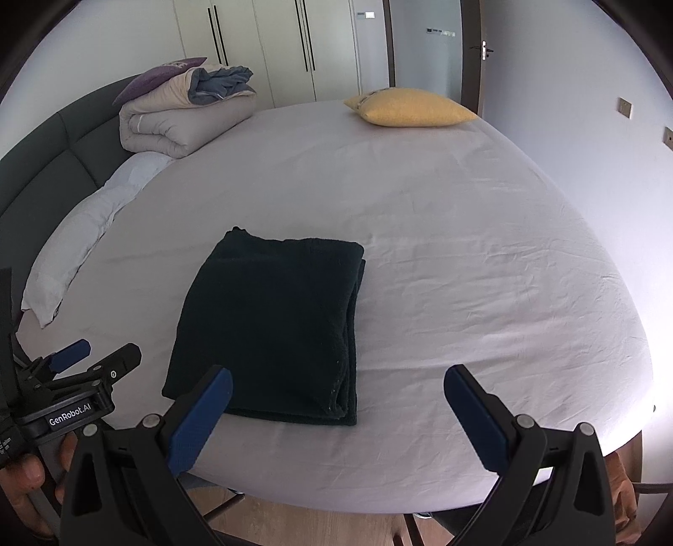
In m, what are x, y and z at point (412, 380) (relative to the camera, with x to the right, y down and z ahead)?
(0.084, 0.101, 0.280)

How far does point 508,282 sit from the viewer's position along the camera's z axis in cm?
33.1

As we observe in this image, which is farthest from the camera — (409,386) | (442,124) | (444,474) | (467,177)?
(442,124)

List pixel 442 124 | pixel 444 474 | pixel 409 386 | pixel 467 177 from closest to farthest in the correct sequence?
1. pixel 444 474
2. pixel 409 386
3. pixel 467 177
4. pixel 442 124

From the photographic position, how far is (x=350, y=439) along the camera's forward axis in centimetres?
24.9

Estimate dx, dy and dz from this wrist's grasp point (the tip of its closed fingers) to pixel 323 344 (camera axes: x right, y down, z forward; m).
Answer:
(-0.021, 0.029, 0.193)

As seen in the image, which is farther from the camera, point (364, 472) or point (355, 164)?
point (355, 164)

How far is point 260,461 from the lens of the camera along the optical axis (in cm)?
24.2

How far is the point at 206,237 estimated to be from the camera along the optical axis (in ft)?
1.731

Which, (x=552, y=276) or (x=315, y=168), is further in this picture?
(x=315, y=168)

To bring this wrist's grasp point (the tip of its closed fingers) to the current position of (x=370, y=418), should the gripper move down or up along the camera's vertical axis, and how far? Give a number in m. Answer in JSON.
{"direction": "down", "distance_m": 0.101}

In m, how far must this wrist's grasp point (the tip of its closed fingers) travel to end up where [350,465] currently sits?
0.178

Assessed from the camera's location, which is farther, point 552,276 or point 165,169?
point 165,169

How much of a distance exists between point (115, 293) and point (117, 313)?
0.075m

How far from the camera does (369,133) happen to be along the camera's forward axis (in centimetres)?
77.5

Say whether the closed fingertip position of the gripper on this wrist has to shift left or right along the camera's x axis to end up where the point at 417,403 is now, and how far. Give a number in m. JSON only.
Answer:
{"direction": "right", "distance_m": 0.085}

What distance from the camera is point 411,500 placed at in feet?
0.644

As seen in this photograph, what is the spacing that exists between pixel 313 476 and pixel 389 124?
0.947m

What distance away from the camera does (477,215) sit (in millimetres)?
431

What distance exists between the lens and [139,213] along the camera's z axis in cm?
70.1

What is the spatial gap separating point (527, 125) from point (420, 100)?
1.608 m

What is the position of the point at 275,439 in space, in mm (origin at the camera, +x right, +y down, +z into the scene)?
(-73, 168, 257)

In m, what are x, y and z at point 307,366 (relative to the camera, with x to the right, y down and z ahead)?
(-0.039, 0.089, 0.305)

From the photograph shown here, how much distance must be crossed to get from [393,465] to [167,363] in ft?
1.178

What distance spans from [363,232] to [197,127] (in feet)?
3.819

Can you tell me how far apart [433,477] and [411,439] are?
0.170 ft

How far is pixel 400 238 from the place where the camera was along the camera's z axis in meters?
0.429
